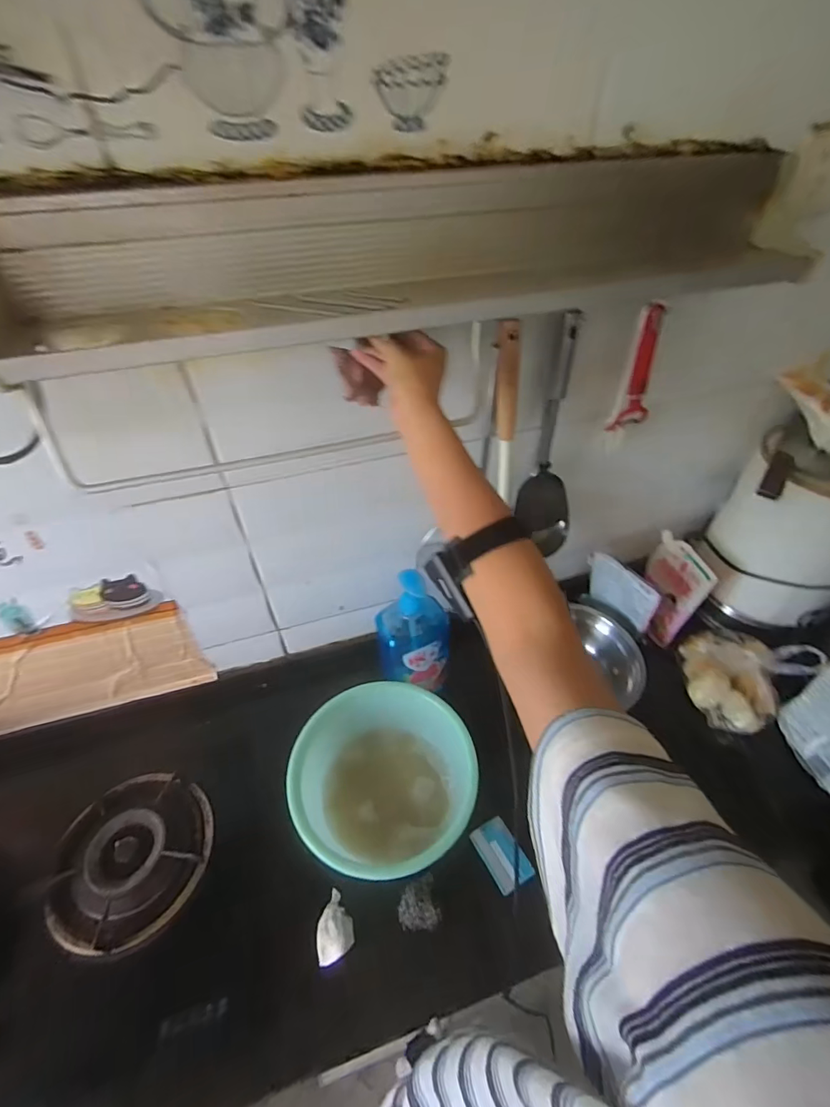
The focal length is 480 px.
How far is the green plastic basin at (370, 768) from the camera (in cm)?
70.5
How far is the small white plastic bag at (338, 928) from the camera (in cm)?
63.0
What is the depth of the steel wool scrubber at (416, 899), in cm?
63.4
